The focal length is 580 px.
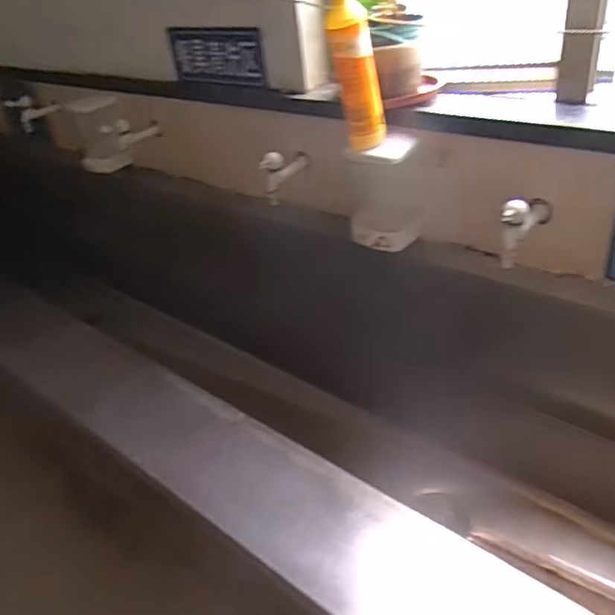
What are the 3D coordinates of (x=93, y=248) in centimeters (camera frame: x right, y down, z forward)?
(-86.2, -23.8, 232.0)

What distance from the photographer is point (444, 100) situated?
1.00 m

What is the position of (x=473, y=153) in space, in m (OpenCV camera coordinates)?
(0.278, -0.258, 0.967)

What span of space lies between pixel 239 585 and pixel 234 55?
1.39 m

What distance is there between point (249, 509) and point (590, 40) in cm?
87.7

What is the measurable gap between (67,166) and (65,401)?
1.25 metres

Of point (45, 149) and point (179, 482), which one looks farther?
point (45, 149)

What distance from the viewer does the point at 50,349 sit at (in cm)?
132.9

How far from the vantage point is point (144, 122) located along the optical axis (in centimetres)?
153.6

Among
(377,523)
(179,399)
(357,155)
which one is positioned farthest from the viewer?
(179,399)

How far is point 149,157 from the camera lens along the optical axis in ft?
5.17

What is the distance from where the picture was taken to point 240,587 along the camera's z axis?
1638mm

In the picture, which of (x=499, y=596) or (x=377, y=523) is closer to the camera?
(x=499, y=596)

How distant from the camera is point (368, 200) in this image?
1073mm

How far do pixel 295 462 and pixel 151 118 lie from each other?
1.01 metres

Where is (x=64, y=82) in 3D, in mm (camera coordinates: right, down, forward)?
(-706, -654, 1672)

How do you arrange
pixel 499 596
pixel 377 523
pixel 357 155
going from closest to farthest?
pixel 499 596, pixel 377 523, pixel 357 155

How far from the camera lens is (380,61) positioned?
94.7cm

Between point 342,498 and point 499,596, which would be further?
point 342,498

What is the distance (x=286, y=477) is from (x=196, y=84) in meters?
0.92

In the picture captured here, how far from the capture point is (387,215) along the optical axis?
1.07m

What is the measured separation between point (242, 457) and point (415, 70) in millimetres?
729

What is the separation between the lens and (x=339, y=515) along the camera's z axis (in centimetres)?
88.9
